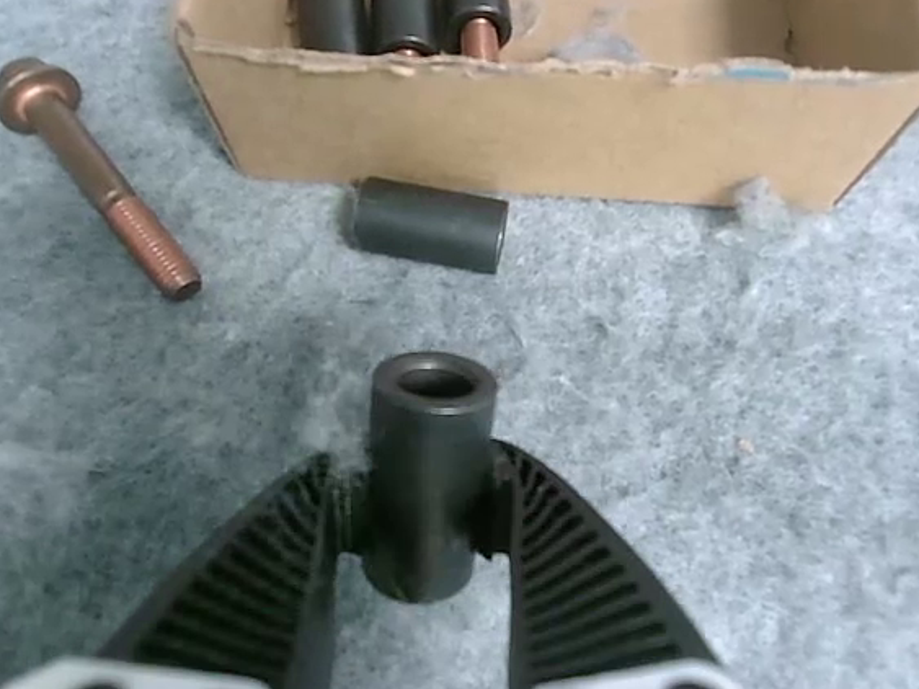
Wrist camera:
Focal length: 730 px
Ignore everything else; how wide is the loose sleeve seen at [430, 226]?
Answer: 0.7 in.
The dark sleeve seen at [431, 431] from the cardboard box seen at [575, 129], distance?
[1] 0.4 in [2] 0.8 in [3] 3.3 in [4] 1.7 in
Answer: 3
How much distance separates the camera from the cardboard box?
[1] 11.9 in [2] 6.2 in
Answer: 2
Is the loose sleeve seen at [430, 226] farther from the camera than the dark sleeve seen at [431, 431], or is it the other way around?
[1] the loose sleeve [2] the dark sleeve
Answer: 1
